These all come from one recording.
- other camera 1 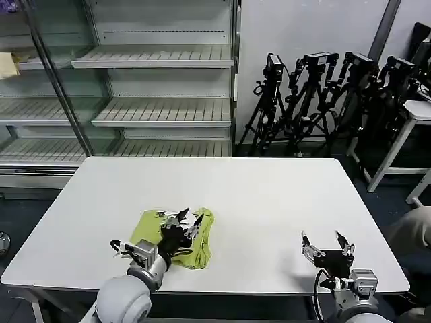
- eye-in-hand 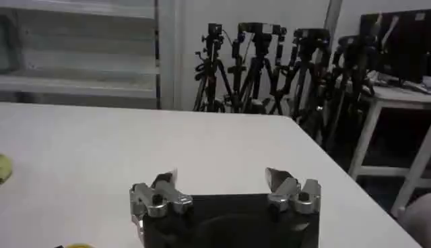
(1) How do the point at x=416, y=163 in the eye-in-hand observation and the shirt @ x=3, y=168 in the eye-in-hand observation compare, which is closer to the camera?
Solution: Comparing the point at x=416, y=163 in the eye-in-hand observation with the shirt @ x=3, y=168 in the eye-in-hand observation, the nearer to the camera is the shirt @ x=3, y=168 in the eye-in-hand observation.
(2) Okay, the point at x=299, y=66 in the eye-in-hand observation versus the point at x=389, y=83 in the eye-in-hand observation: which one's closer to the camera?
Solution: Depth-wise, of the point at x=299, y=66 in the eye-in-hand observation and the point at x=389, y=83 in the eye-in-hand observation, the nearer is the point at x=299, y=66 in the eye-in-hand observation.
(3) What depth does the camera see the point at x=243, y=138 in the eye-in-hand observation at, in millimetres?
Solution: The camera sees the point at x=243, y=138 in the eye-in-hand observation at a depth of 534 mm.
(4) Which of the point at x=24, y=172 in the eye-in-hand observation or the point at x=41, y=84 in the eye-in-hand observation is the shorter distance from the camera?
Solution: Between the point at x=24, y=172 in the eye-in-hand observation and the point at x=41, y=84 in the eye-in-hand observation, the one closer to the camera is the point at x=24, y=172 in the eye-in-hand observation.
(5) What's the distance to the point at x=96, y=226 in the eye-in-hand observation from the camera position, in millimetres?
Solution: Judging by eye, the point at x=96, y=226 in the eye-in-hand observation is 274 mm from the camera.
